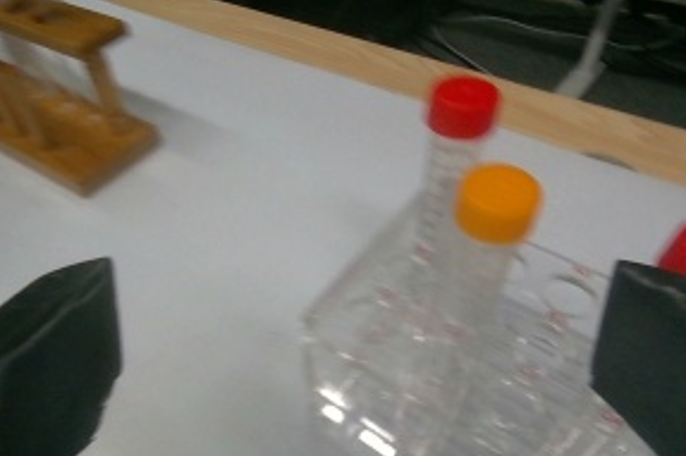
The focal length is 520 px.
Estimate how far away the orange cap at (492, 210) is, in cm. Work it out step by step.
Real size ≈ 2.1 cm
Opposite edges: (478, 239), (514, 169)
Size in pixels = √((514 - 478)² + (239 - 169)²) = 79 px
Depth = focal length × real size / size in pixels = 520 × 2.1 / 79 = 13.8 cm
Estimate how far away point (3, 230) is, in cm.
30.6
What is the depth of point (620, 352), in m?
0.081
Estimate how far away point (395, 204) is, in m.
0.306
